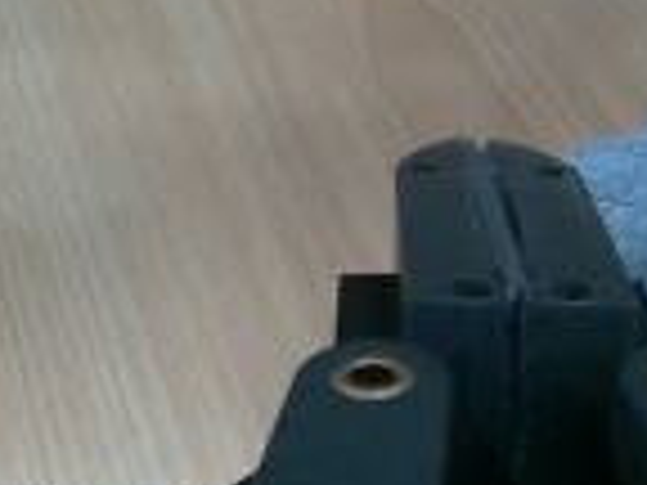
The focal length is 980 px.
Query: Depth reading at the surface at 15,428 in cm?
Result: Roughly 16.6 cm.
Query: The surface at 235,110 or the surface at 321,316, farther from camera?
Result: The surface at 235,110.
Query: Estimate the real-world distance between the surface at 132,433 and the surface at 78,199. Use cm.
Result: Roughly 4.9 cm.
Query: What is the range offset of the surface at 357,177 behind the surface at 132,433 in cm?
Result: Roughly 2.6 cm.
